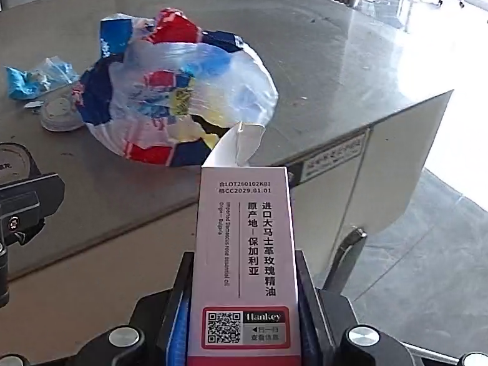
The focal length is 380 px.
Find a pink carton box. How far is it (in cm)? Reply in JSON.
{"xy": [243, 350], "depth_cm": 8.5}
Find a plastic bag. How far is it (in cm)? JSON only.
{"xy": [167, 87], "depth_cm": 21.5}
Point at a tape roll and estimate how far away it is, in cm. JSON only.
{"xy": [4, 163], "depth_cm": 14.7}
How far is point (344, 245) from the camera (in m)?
0.458
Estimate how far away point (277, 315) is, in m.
0.091
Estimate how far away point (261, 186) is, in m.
0.118
